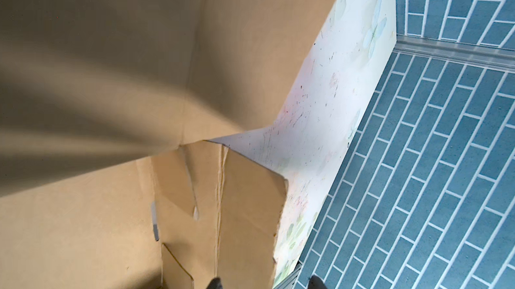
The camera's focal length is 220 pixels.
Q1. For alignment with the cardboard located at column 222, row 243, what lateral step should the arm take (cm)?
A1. About 2.9 centimetres left, I think.

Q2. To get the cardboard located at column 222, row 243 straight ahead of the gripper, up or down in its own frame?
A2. The gripper should go down.

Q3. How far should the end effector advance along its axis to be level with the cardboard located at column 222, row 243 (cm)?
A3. 5.7 centimetres ahead.

